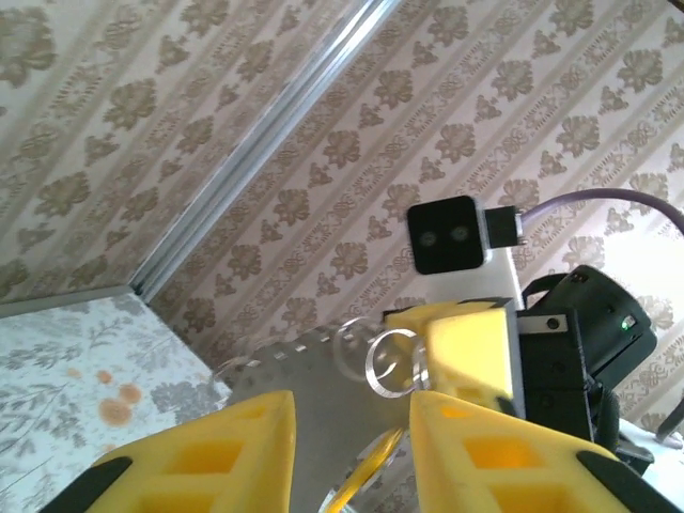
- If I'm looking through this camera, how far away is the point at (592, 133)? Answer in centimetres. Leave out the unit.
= 67
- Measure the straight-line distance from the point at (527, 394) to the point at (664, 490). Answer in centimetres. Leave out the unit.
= 18
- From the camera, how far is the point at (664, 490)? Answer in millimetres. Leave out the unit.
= 279
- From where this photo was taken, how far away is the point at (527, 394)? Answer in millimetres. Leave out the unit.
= 194
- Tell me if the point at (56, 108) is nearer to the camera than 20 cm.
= no
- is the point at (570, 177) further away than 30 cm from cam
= yes
